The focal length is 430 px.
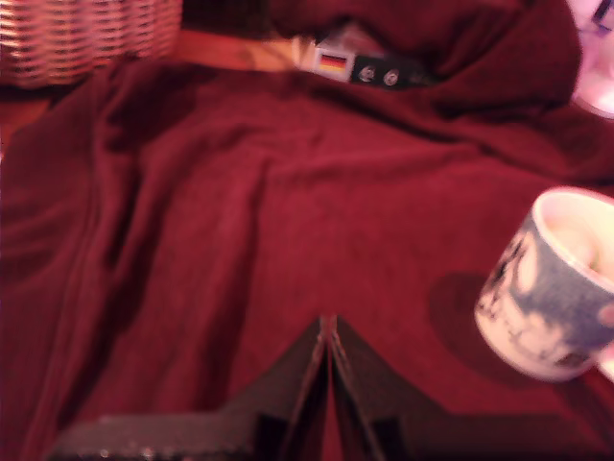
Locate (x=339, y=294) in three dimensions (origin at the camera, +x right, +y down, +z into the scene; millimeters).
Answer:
(18, 36, 260)

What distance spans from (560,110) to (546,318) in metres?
0.322

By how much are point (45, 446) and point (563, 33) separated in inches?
19.85

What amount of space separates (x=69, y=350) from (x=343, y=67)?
1.161ft

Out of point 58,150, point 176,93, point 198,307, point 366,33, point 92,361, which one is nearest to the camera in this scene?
point 92,361

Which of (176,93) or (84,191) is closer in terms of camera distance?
(84,191)

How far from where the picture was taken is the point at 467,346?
0.252 metres

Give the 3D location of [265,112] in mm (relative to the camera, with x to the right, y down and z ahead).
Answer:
(-41, -112, 400)

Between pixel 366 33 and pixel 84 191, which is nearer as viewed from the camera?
pixel 84 191

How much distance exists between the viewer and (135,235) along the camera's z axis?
0.831ft

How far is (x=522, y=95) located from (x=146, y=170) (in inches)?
14.47

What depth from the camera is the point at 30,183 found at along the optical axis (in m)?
0.266

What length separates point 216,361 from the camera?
0.211 metres

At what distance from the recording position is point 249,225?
11.26 inches

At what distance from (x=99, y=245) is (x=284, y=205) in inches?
4.89

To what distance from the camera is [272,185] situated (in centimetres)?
32.3

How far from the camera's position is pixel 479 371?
0.241m

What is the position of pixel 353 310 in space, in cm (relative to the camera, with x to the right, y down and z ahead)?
(2.6, 4.5, 25.3)

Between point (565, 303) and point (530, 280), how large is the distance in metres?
0.019

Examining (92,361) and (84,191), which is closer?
(92,361)

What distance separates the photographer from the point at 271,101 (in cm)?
41.7

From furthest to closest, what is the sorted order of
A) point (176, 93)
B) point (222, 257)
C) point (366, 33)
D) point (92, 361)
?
1. point (366, 33)
2. point (176, 93)
3. point (222, 257)
4. point (92, 361)

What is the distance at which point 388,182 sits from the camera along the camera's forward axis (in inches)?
14.16
